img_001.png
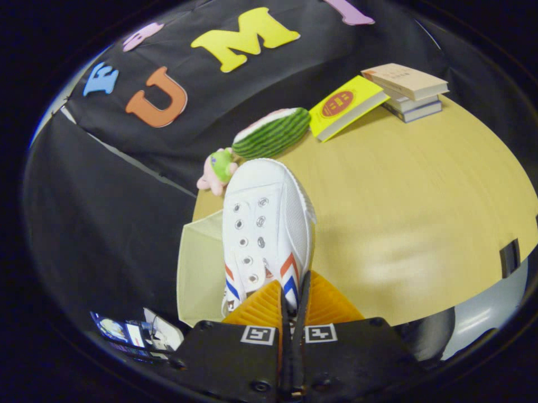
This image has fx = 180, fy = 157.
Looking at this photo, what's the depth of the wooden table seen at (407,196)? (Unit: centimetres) 29.6 cm
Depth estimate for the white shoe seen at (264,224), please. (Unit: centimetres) 14.3 cm
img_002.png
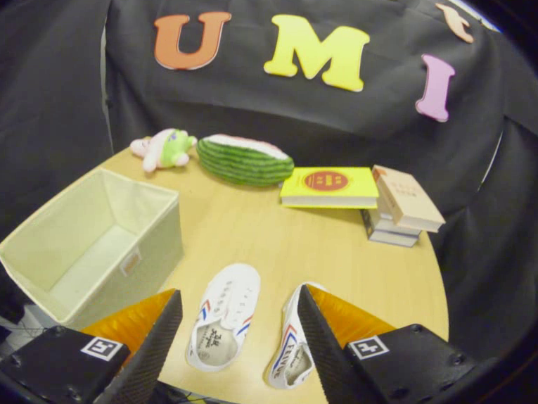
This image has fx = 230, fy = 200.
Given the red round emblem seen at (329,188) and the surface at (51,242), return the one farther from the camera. the red round emblem seen at (329,188)
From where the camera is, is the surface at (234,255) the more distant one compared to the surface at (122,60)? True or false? false
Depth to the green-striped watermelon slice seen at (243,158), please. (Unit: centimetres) 60.1 cm
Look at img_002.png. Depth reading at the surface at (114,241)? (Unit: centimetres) 39.2 cm
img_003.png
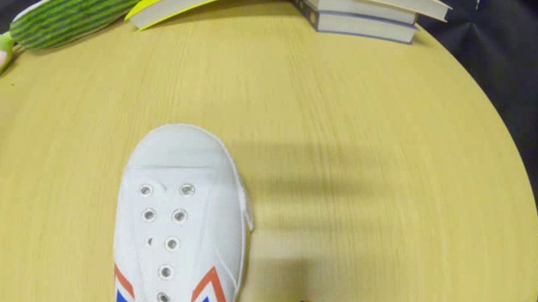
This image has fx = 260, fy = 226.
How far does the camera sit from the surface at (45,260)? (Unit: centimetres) 15.3 cm
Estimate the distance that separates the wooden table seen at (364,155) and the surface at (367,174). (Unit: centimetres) 2.0 cm
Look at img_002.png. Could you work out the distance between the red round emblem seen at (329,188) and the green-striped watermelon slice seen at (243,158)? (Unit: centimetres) 24.9 cm
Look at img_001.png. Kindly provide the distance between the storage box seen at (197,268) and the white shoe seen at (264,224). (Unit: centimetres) 35.1 cm
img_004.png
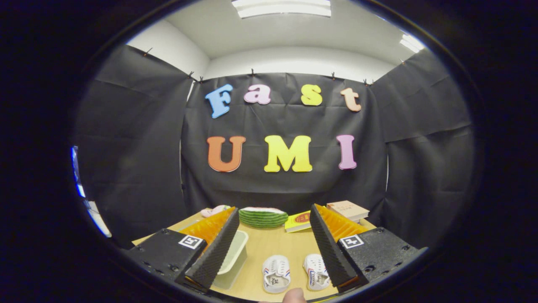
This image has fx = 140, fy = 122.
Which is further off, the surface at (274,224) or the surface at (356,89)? the surface at (356,89)
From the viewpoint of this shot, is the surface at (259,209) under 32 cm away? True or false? false
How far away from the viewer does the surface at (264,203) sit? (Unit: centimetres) 92.1 cm
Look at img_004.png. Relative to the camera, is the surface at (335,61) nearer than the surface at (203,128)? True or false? false
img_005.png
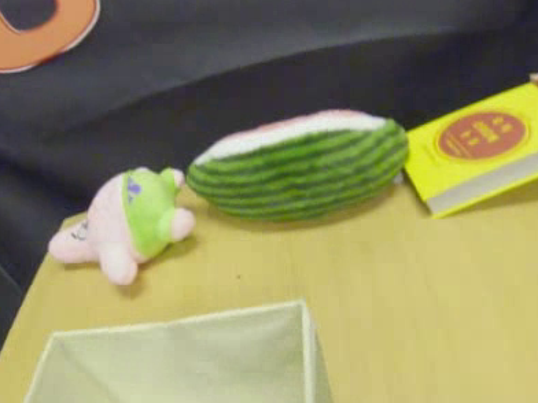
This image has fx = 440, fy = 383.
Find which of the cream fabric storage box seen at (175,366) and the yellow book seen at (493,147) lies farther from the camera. the yellow book
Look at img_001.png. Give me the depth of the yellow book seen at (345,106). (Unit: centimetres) 40.3 cm
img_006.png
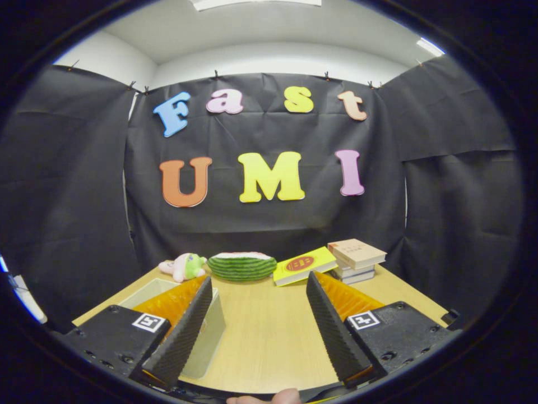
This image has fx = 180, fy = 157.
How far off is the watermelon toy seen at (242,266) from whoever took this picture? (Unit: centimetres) 67.4 cm
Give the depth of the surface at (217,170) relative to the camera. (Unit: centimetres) 91.0 cm
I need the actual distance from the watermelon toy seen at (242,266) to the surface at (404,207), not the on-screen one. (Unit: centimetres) 100.9 cm
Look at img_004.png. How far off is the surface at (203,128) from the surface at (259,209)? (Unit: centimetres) 84.8 cm
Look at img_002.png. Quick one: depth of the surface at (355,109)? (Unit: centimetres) 67.0 cm
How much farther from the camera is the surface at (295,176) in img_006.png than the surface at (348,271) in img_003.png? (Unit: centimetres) 75.0 cm
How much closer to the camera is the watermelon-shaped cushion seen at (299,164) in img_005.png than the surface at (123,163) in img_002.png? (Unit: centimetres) 19.3 cm
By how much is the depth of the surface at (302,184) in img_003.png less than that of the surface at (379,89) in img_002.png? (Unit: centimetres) 40.1 cm
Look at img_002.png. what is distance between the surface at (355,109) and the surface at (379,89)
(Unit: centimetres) 12.5 cm
